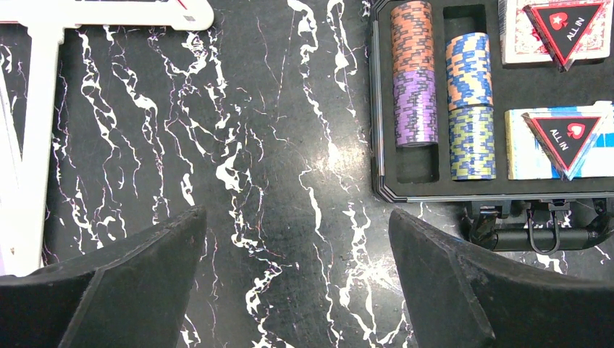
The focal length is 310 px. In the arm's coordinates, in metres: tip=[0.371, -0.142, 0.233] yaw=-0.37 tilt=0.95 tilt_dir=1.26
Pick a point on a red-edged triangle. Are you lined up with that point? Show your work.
Red-edged triangle: at (561, 19)
Going straight down, the gripper lands at: (313, 206)
Error right in the image: about 0.226 m
Error up in the image: about 0.169 m
Image right, in the arm's axes = (cos(yaw), sin(yaw)) = (cos(-0.37), sin(-0.37)) = (0.932, -0.362)
Image up, in the arm's axes = (-sin(yaw), cos(yaw)) = (0.362, 0.932)
Move = error right * image right + error up * image up = 0.226 * (0.932, -0.362) + 0.169 * (0.362, 0.932) = (0.272, 0.076) m
New position = tip + move = (0.371, -0.142) + (0.272, 0.076) = (0.643, -0.066) m
Length of the move = sqrt(0.272^2 + 0.076^2) = 0.282 m
Lined up (within 0.02 m)? 0.282 >= 0.02, so no
